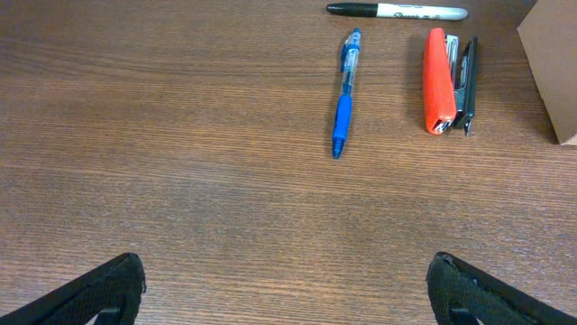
From the camera's view, which of the two is not the leftmost: the blue pen at pixel (343, 93) or the orange stapler at pixel (444, 81)? the orange stapler
Does moving the blue pen at pixel (343, 93) leftward, as the camera sees it, eat into the gap between it and the orange stapler at pixel (444, 81)? no
